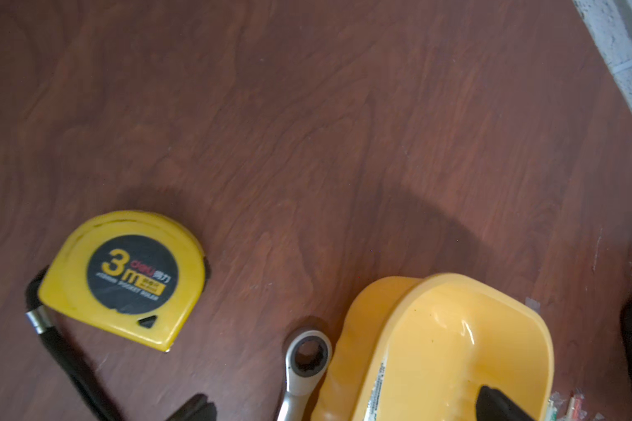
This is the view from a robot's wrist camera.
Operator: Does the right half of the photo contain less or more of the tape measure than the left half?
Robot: Less
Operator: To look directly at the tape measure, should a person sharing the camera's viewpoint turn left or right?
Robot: Left
